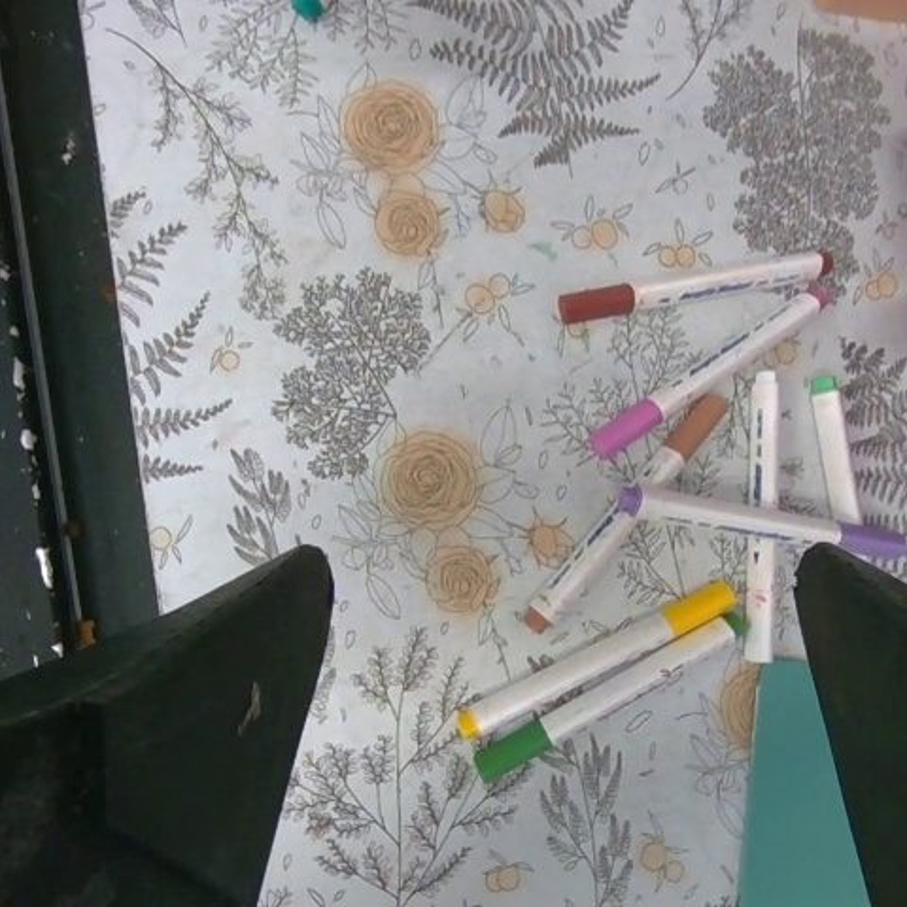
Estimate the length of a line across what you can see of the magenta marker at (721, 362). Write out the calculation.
Physical size ≈ 12.3 cm
Endpoints: (594, 451), (824, 291)
Size in the image = √((824 − 594)² + (451 − 291)²) = 280 px
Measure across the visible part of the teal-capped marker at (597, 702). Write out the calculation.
Physical size ≈ 12.3 cm
Endpoints: (479, 770), (745, 618)
Size in the image = √((745 − 479)² + (770 − 618)²) = 306 px
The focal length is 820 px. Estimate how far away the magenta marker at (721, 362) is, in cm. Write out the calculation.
Distance = focal length × physical size ÷ size in the image = 820 × 12.3 ÷ 280 = 36.0 cm
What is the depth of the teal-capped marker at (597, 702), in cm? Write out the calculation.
Distance = focal length × physical size ÷ size in the image = 820 × 12.3 ÷ 306 = 33.0 cm
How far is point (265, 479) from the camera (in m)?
0.319
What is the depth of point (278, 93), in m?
0.330
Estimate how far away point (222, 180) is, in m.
0.324
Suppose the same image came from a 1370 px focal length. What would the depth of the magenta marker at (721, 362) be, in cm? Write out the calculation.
Distance = focal length × physical size ÷ size in the image = 1370 × 12.3 ÷ 280 = 60.2 cm
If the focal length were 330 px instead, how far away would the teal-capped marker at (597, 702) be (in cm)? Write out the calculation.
Distance = focal length × physical size ÷ size in the image = 330 × 12.3 ÷ 306 = 13.3 cm
